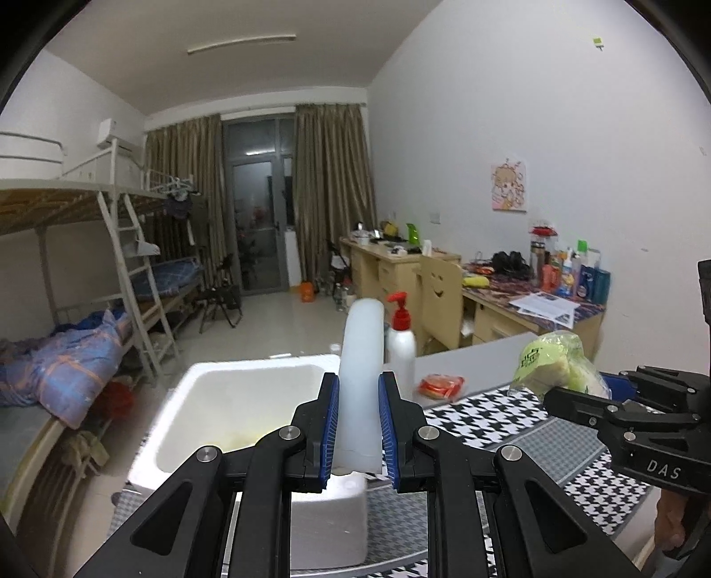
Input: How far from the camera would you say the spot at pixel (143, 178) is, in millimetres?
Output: 2689 mm
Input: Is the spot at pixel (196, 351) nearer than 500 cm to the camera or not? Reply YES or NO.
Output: YES
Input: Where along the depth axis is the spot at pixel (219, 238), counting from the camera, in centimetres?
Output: 333.1 cm
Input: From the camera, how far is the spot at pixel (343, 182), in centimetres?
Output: 358.0 cm
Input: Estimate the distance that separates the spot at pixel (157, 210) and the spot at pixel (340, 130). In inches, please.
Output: 108.1 in
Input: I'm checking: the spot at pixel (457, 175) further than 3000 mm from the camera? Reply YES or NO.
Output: NO
